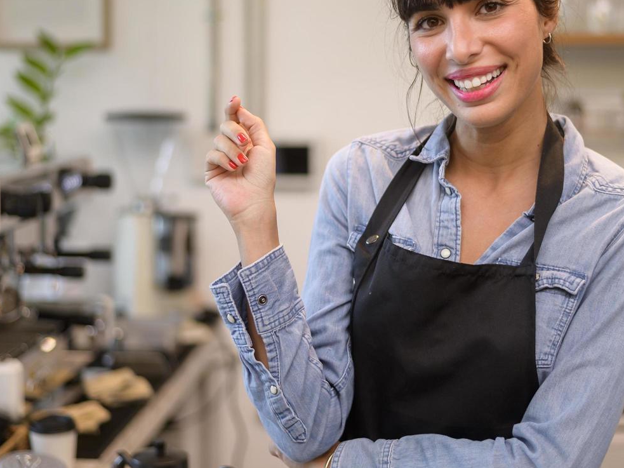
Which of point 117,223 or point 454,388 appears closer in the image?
point 454,388

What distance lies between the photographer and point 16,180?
6.62 feet

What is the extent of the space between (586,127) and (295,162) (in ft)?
3.28

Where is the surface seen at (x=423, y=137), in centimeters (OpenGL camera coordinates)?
(18, 15, -143)

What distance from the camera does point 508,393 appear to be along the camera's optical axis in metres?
1.25

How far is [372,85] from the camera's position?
10.3 ft

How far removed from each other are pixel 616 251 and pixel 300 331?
439mm

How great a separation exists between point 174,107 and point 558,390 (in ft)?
7.48

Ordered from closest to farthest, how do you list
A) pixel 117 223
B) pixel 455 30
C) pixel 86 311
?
1. pixel 455 30
2. pixel 86 311
3. pixel 117 223

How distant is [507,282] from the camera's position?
1.25m

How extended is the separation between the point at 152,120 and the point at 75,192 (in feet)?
2.53

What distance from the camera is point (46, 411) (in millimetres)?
2138

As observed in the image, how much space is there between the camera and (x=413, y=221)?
4.41 ft

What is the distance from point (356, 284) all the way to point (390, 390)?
0.16 metres

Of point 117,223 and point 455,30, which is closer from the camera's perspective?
point 455,30

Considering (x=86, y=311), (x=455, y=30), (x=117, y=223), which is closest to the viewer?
(x=455, y=30)

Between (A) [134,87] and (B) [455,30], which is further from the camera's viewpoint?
(A) [134,87]

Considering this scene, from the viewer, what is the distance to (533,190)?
1.32 metres

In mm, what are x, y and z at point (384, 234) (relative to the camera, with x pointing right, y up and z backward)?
(106, 0, -1334)

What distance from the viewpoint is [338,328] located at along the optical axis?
1.32 meters

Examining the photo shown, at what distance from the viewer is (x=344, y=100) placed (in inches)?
124

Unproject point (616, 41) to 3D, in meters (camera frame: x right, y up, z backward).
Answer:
(0.99, 0.62, -2.90)

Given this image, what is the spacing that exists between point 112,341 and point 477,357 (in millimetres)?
1742
